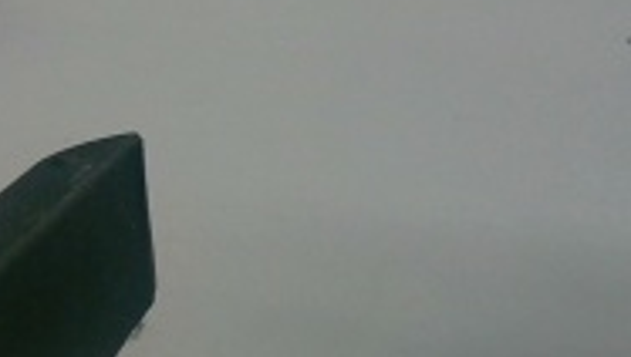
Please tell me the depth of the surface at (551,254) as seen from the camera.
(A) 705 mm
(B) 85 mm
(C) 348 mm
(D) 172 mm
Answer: (D)
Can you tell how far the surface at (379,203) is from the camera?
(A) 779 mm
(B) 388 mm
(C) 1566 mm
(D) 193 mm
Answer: (D)
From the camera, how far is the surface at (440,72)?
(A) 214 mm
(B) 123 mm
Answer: (A)
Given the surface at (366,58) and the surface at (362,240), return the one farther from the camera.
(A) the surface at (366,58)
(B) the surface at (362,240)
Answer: (A)
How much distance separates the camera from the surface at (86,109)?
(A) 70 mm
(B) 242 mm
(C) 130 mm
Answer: (B)
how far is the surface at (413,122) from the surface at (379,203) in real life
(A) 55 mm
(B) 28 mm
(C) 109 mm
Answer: (B)
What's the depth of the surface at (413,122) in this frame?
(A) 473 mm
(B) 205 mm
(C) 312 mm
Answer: (B)
